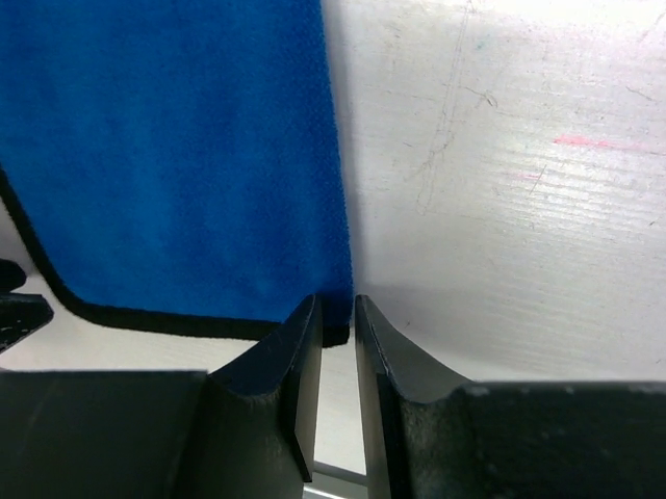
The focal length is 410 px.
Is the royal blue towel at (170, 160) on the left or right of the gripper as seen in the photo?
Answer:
Left.
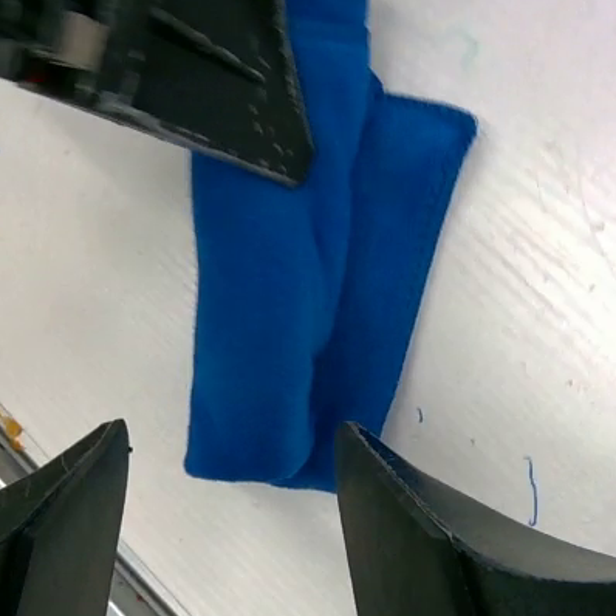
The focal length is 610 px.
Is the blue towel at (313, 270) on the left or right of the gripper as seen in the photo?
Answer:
Right.
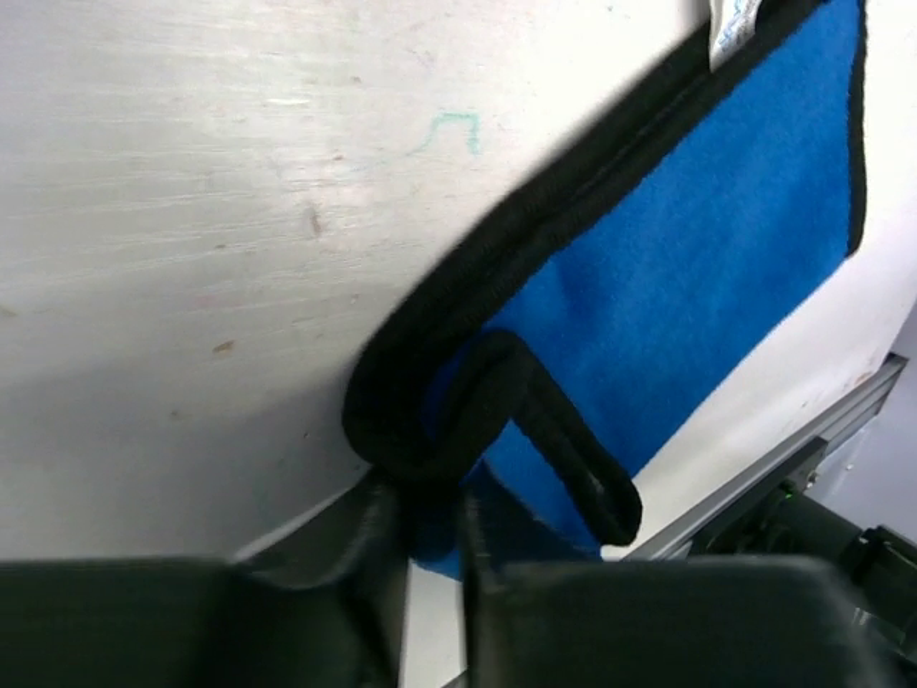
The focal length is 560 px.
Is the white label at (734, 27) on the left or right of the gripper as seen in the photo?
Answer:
Right.
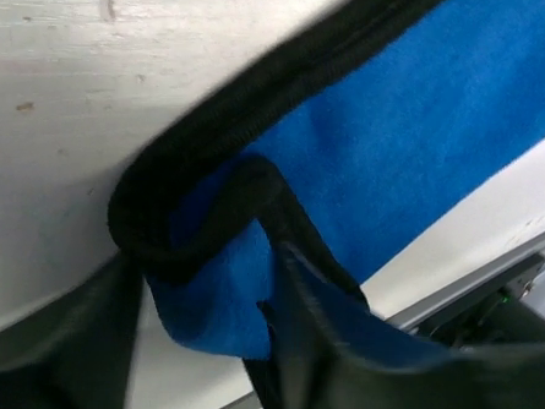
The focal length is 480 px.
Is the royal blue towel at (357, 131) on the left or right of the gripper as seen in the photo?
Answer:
Right.
